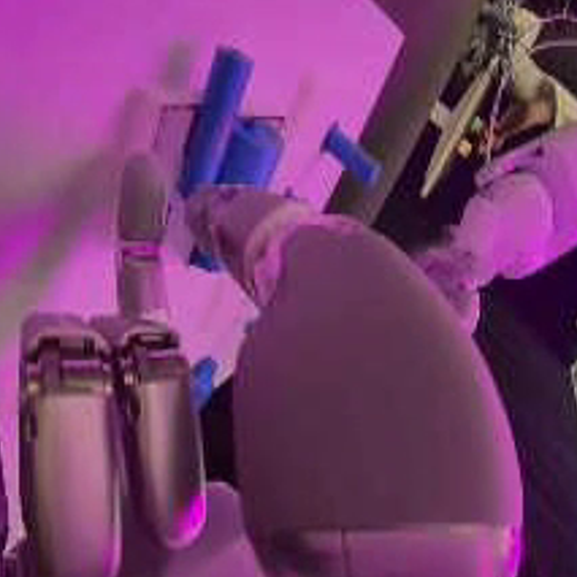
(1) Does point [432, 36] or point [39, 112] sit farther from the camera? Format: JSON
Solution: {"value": "point [432, 36]"}
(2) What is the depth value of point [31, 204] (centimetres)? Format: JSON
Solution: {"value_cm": 9.8}
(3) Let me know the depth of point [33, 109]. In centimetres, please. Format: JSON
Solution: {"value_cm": 8.2}
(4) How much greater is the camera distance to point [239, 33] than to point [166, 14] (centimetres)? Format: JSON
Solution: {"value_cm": 3.3}
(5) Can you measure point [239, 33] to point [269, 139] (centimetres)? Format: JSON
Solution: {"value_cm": 3.8}
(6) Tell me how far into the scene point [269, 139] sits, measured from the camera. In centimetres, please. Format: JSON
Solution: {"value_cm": 15.0}
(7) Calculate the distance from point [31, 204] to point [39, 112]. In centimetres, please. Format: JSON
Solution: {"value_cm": 2.7}
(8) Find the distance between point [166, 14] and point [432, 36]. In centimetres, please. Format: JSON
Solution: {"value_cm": 38.5}
